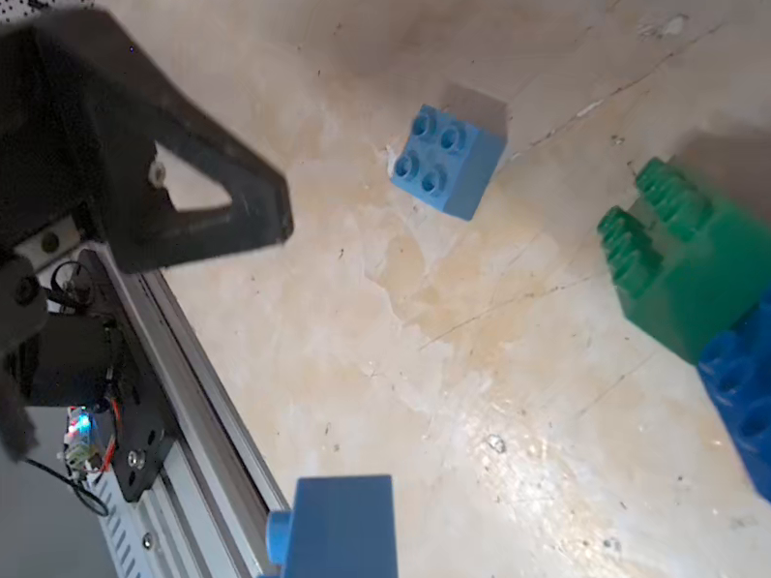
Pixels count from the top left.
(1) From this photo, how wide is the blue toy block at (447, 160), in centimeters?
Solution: 3.6 cm.
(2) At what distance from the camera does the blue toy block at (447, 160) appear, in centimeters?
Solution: 24.9 cm.
